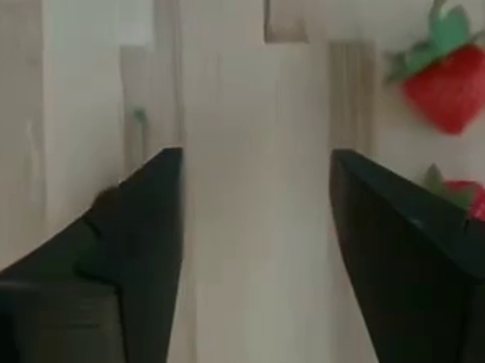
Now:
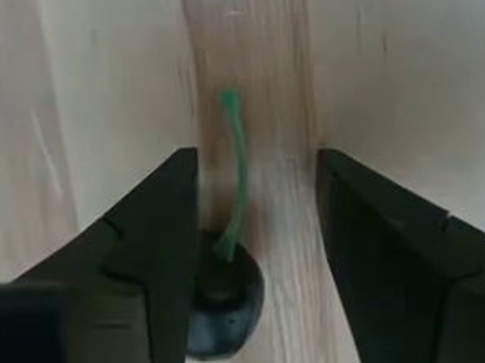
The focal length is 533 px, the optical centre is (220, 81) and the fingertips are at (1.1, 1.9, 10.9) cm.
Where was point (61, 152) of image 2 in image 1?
[42, 148]
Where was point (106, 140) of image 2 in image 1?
[70, 141]
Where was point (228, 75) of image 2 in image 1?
[140, 104]
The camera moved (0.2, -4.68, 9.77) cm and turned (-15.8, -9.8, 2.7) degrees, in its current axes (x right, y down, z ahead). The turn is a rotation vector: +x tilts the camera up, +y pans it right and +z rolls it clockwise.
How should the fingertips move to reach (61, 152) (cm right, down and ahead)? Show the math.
Match in image 1: (42, 148)
Lens distortion: small
Corrected for the turn = (42, 148) rotated by (15.8, 9.8, -2.7) degrees = (139, 6)
Parallax in y = 6 - 152 = -146 px
Pixels from centre = 6 - 81 = -75 px
Depth = (focal length * move down - pixels from centre * move ahead) / parallax = (533 * (-4.68) - (-75) * 9.77) / (-146) = (-2494.44 - (-732.75)) / (-146) = -1761.69 / (-146) = 12.1 cm
Right of the camera = (x - centre x) * depth / focal length = (61 - 220) * 12.1 / 533 = -3.6 cm
Down from the camera = (y - centre y) * depth / focal length = (152 - 81) * 12.1 / 533 = 1.6 cm
Offset = (right, down, depth) - fingertips = (-3.6, 1.6, 12.1) - (1.1, 1.9, 10.9) = (-4.7, -0.3, 1.2) cm
Is that point where the fingertips would close? maybe
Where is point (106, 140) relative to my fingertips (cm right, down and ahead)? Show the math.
Match in image 1: (70, 141)
Lens distortion: small
Corrected for the turn = (70, 141) rotated by (15.8, 9.8, -2.7) degrees = (164, -2)
Parallax in y = -2 - 140 = -142 px
Pixels from centre = -2 - 81 = -83 px
Depth = (focal length * move down - pixels from centre * move ahead) / parallax = (533 * (-4.68) - (-83) * 9.77) / (-142) = (-2494.44 - (-810.91)) / (-142) = -1683.53 / (-142) = 11.9 cm
Right of the camera = (x - centre x) * depth / focal length = (106 - 220) * 11.9 / 533 = -2.5 cm
Down from the camera = (y - centre y) * depth / focal length = (140 - 81) * 11.9 / 533 = 1.3 cm
Offset = (right, down, depth) - fingertips = (-2.5, 1.3, 11.9) - (1.1, 1.9, 10.9) = (-3.6, -0.6, 1.0) cm
Is that point where the fingertips would close? maybe
